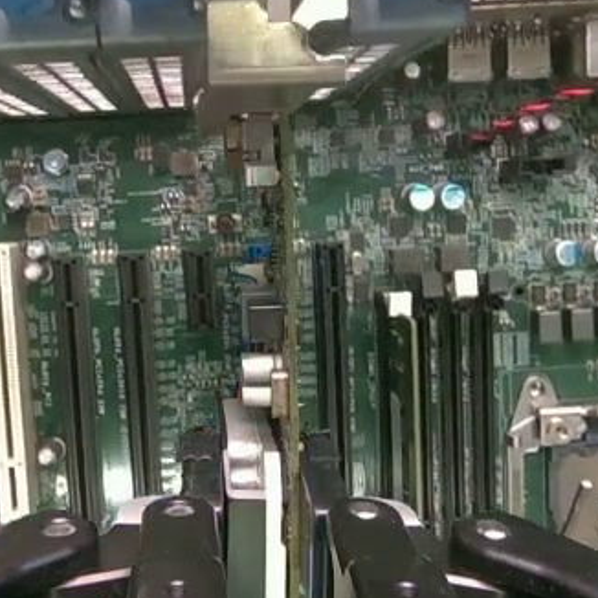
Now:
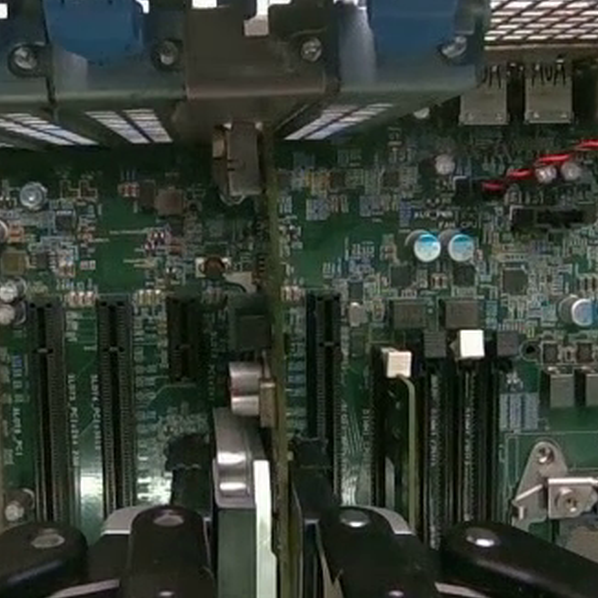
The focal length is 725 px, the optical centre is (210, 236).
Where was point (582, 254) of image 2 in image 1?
[564, 200]
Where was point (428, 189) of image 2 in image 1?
[421, 145]
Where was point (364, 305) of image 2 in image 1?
[365, 254]
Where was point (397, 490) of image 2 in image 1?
[402, 423]
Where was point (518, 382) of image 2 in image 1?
[509, 322]
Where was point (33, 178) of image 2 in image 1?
[55, 146]
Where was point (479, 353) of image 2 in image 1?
[473, 292]
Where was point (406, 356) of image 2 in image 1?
[406, 296]
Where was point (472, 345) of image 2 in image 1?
[466, 285]
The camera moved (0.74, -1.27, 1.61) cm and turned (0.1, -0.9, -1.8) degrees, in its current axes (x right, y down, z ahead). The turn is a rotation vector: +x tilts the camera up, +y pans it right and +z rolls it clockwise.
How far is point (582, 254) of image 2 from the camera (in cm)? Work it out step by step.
In image 1: (564, 200)
Lens distortion: small
Without the rotation = (564, 200) rotated by (-0.1, 0.9, 1.8) degrees = (579, 212)
Shift in y = 212 - 254 = -42 px
Pixels from centre = 212 - 236 = -24 px
Depth = (focal length × move down - pixels from centre × move ahead) / shift = (725 × (-1.27) - (-24) × 1.61) / (-42) = (-920.75 - (-38.64)) / (-42) = -882.11 / (-42) = 21.0 cm
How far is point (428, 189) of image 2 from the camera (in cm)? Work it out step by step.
In image 1: (421, 145)
Lens distortion: small
Without the rotation = (421, 145) rotated by (-0.1, 0.9, 1.8) degrees = (436, 153)
Shift in y = 153 - 189 = -36 px
Pixels from centre = 153 - 236 = -83 px
Depth = (focal length × move down - pixels from centre × move ahead) / shift = (725 × (-1.27) - (-83) × 1.61) / (-36) = (-920.75 - (-133.63)) / (-36) = -787.12 / (-36) = 21.9 cm
